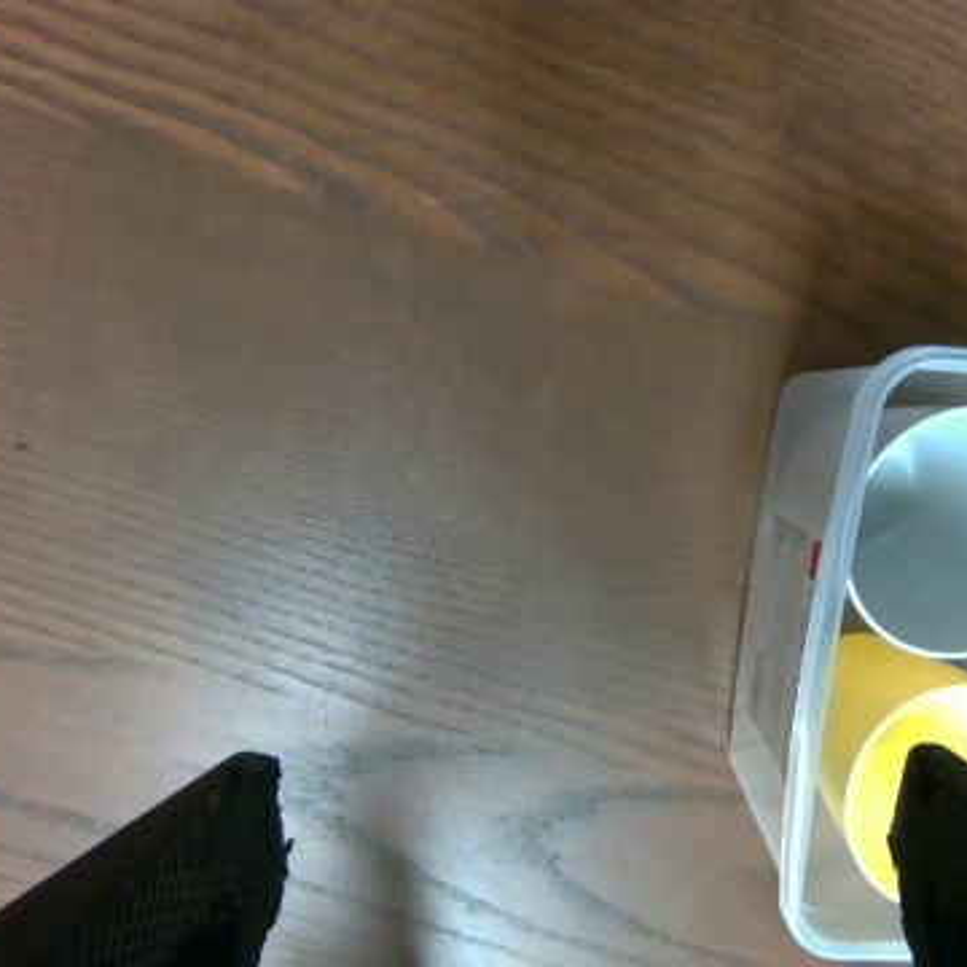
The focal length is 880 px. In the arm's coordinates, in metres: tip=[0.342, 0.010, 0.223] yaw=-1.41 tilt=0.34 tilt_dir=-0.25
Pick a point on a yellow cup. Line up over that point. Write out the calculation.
Yellow cup: pixel (906, 702)
Spot straight below the gripper: (481, 483)
Error right in the image ≈ 0.126 m
Error up in the image ≈ -0.057 m
Image right, in the arm's axes = (cos(yaw), sin(yaw)) = (cos(-1.41), sin(-1.41)) = (0.160, -0.987)
Image up, in the arm's axes = (-sin(yaw), cos(yaw)) = (0.987, 0.160)
Move = error right · image right + error up · image up = 0.126 · (0.160, -0.987) + (-0.057) · (0.987, 0.160) = (-0.036, -0.133) m
Goal = tip + move = (0.342, 0.010) + (-0.036, -0.133) = (0.306, -0.123) m
Length of the move = √((-0.036)² + (-0.133)²) = 0.138 m
Already lined up (within 0.02 m)? 0.138 ≥ 0.02, so no
